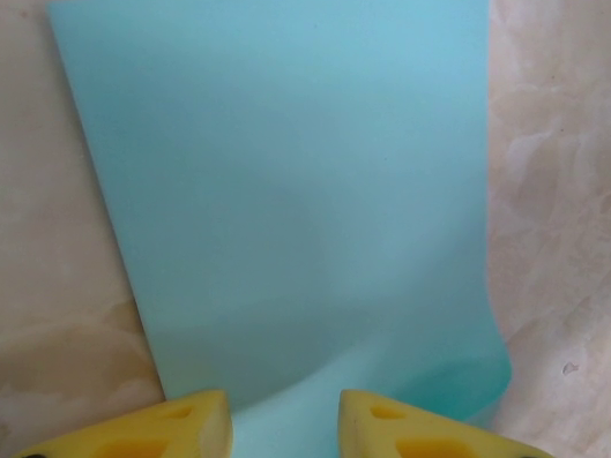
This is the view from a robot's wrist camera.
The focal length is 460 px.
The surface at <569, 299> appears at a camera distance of 0.171 m.
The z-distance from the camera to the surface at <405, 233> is 0.110 m.
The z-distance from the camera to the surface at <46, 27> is 0.059 m.
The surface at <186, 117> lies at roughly 0.073 m from the camera.
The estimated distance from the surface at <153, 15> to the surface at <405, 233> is 0.072 m.
